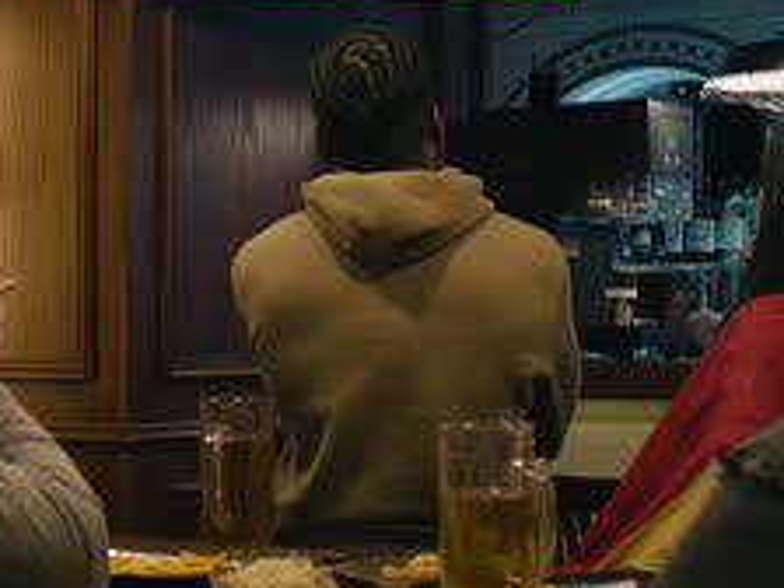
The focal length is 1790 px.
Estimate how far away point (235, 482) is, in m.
2.055
